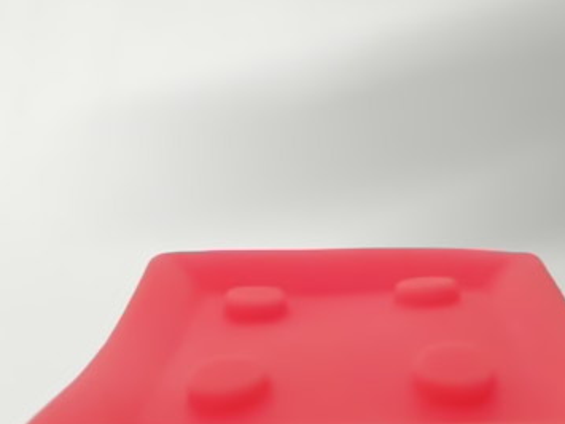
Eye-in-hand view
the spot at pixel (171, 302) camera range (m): 0.09
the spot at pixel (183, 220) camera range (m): 0.25
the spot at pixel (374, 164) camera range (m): 0.24
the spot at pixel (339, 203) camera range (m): 0.24
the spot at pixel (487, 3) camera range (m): 0.23
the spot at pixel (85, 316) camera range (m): 0.26
